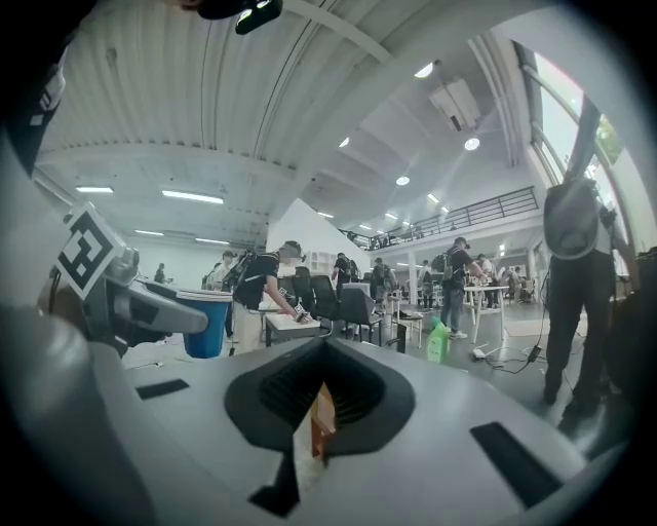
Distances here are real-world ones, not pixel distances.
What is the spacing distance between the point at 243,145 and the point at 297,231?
2.814 metres

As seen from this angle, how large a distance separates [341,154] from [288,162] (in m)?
4.631

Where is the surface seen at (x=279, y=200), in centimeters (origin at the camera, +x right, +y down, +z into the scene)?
(-91.2, -115.4, 278.2)

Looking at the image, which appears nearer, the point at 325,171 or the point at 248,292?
the point at 248,292

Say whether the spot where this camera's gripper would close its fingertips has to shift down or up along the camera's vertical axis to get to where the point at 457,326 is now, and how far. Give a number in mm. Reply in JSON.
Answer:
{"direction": "down", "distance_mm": 947}

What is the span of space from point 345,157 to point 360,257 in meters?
4.179

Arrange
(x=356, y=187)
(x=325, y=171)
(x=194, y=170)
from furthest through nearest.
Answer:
(x=356, y=187)
(x=325, y=171)
(x=194, y=170)

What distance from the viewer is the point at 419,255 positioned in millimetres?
5929

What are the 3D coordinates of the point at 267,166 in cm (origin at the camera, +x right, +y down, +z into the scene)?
(-88.0, -138.2, 198.5)

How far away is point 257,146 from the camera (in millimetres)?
1693

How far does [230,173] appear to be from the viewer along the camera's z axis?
2208 millimetres

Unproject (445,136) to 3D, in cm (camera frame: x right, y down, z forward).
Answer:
(401.4, -428.1, 366.0)

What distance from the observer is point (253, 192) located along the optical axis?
2.834 meters

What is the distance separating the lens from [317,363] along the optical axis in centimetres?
9.4

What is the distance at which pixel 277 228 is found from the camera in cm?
361.8

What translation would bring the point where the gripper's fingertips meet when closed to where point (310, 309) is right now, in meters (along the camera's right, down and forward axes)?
(-0.260, 0.708, 2.255)

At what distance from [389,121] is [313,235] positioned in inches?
181.61

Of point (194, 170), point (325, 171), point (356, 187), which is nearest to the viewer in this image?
point (194, 170)

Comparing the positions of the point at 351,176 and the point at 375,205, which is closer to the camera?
the point at 351,176

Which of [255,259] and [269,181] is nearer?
[255,259]

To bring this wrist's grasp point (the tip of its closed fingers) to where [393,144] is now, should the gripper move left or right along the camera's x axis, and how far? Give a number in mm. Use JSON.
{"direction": "right", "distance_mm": 2501}

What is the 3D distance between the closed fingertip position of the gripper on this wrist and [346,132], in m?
1.866

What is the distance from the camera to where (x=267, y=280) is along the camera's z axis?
1389 mm

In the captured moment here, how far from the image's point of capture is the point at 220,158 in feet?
5.418

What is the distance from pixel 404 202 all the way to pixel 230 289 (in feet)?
25.125

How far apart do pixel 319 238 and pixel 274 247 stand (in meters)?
1.698

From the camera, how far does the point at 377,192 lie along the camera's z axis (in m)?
7.701
